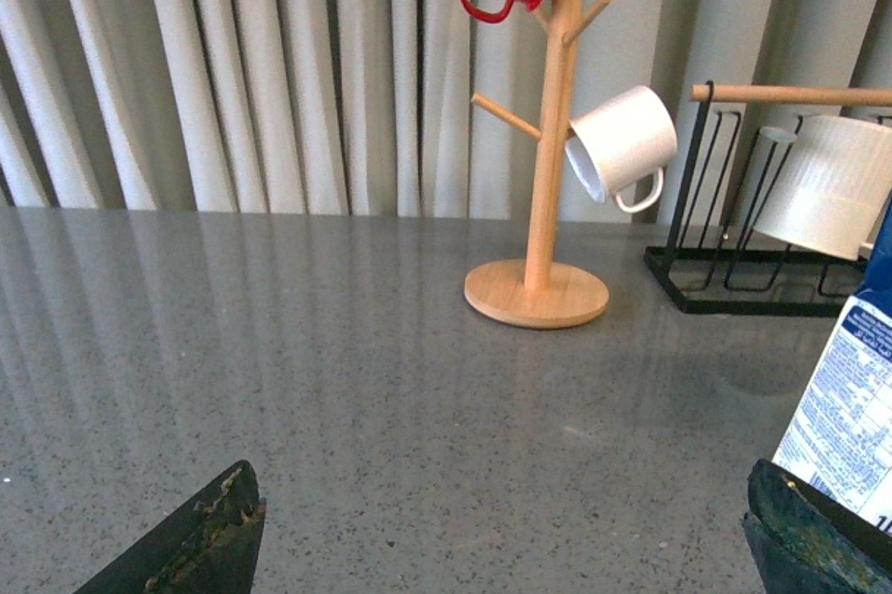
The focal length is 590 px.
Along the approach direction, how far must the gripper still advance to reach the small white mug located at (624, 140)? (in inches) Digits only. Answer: 15.0
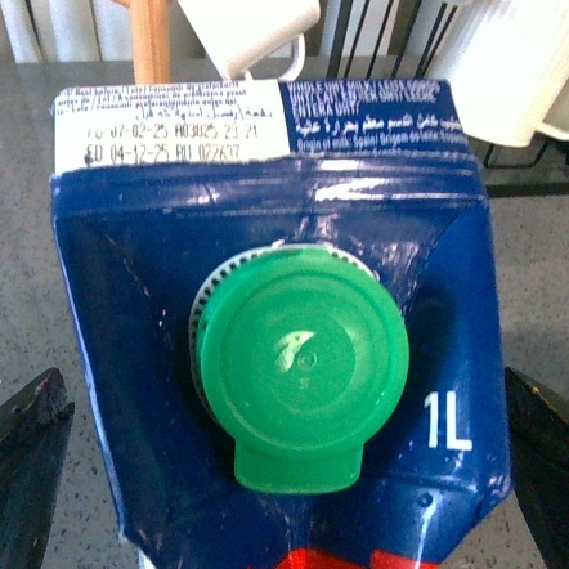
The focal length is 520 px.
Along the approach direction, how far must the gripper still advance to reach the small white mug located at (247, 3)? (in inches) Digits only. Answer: 9.1
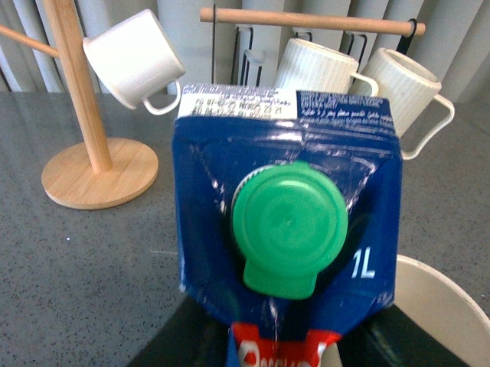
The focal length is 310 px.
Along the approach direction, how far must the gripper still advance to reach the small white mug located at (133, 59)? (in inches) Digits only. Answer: 8.4
